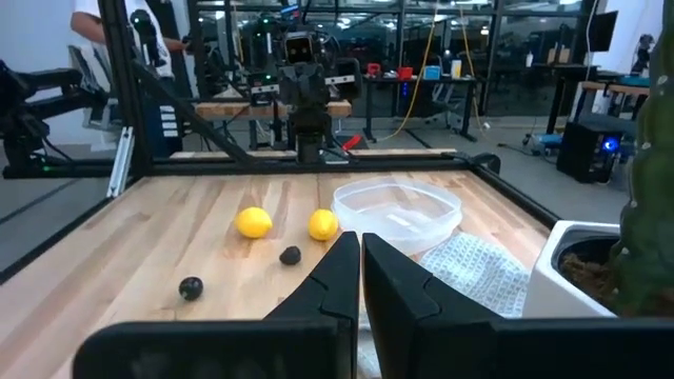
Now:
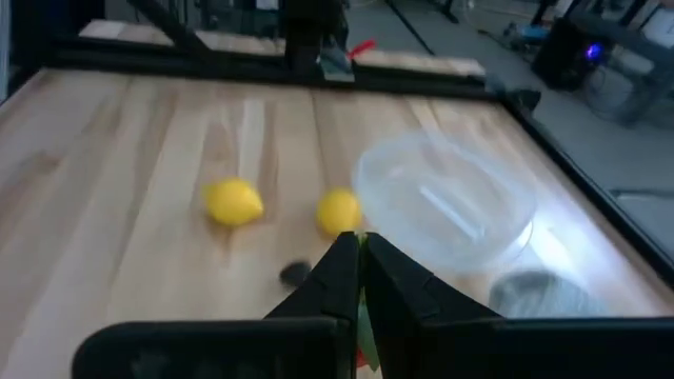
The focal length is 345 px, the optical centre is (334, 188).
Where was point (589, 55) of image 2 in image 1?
[607, 147]
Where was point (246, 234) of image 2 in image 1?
[262, 242]
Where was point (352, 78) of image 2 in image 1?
[346, 162]
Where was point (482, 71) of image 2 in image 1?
[455, 150]
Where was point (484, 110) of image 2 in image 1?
[454, 174]
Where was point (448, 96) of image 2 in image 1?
[423, 168]
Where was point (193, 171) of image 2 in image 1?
[230, 217]
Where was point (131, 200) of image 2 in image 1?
[190, 231]
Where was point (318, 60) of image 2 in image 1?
[321, 153]
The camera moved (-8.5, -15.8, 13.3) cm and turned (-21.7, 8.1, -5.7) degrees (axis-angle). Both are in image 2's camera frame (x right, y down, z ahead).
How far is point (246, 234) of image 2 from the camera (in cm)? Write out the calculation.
In image 1: (262, 242)
Lens distortion: small
Corrected for the turn = (262, 242) rotated by (21.7, -8.1, 5.7) degrees = (208, 98)
Disparity in y = 98 - 234 = -136 px
Pixels from centre = 98 - 188 = -90 px
Depth = (focal length × move down - pixels from centre × move ahead) / disparity = (345 × (-15.8) - (-90) × 13.3) / (-136) = (-5451 - (-1197)) / (-136) = -4254 / (-136) = 31.3 cm
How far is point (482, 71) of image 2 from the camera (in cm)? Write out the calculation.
In image 1: (455, 150)
Lens distortion: small
Corrected for the turn = (455, 150) rotated by (21.7, -8.1, 5.7) degrees = (423, 21)
Disparity in x = 423 - 482 = -59 px
Pixels from centre = 423 - 334 = 89 px
Depth = (focal length × move right - pixels from centre × move ahead) / disparity = (345 × (-8.5) - 89 × 13.3) / (-59) = (-2932.5 - 1183.7) / (-59) = -4116.2 / (-59) = 69.8 cm
